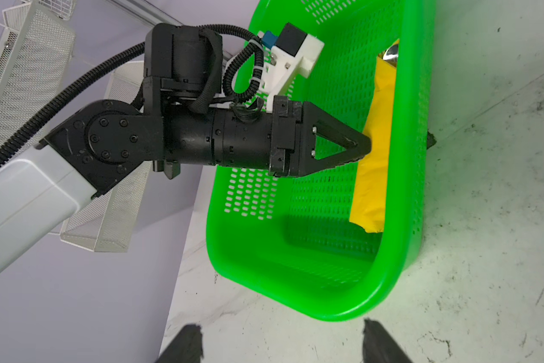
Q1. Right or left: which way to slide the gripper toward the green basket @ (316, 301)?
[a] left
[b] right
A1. b

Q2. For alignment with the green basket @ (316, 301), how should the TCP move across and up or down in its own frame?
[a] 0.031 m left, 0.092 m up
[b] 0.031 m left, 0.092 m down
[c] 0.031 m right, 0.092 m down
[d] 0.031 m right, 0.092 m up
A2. c

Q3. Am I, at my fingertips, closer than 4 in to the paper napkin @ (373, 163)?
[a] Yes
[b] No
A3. b

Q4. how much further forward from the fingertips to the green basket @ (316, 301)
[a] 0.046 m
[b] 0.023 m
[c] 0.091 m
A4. c

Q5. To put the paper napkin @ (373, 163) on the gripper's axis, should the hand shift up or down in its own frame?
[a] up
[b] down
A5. b

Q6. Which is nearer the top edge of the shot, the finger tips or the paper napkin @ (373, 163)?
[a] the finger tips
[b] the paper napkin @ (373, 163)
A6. b

